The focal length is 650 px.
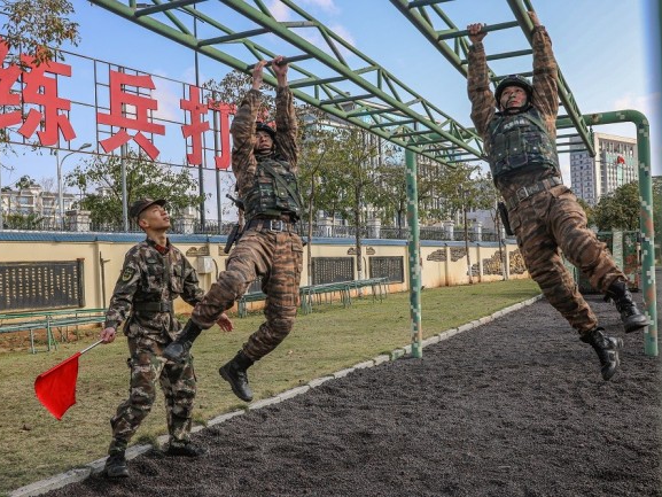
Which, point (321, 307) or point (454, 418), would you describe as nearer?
point (454, 418)

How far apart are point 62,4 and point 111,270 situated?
627cm

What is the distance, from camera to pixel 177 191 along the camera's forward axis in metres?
26.0

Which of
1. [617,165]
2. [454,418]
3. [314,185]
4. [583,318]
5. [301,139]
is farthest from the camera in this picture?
[314,185]

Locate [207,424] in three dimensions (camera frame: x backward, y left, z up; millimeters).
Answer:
(-5219, 986, -1397)

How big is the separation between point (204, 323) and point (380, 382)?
3.79 m

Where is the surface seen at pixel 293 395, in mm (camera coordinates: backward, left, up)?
(-6355, 367, -1424)

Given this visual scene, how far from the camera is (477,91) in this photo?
394cm

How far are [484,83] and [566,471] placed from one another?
2410mm

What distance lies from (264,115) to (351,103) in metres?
1.14

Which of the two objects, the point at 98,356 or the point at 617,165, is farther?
the point at 98,356

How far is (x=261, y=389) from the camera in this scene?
22.0ft

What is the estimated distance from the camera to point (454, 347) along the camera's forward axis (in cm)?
987

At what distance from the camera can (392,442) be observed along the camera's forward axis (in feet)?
15.7

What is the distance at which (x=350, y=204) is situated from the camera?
91.1 ft

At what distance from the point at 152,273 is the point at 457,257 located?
96.6ft

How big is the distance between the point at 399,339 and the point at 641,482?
282 inches

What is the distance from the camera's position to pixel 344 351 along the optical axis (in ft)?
31.1

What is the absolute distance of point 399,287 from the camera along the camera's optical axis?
2754 cm

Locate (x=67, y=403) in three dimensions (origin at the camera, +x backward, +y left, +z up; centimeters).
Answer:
(-406, 163, -96)

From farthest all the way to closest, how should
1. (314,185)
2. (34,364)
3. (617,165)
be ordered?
1. (314,185)
2. (34,364)
3. (617,165)

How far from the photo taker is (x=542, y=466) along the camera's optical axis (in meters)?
4.09

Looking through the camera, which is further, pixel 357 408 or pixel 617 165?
pixel 617 165
